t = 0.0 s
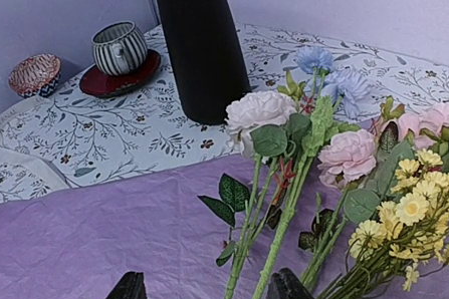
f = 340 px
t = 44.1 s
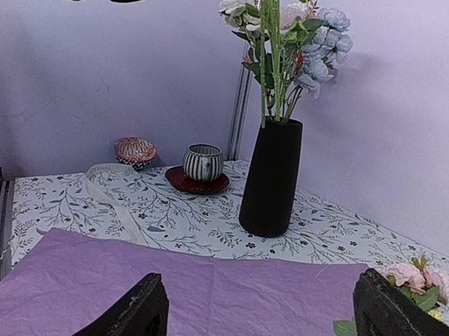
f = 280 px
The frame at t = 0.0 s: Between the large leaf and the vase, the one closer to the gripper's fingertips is the large leaf.
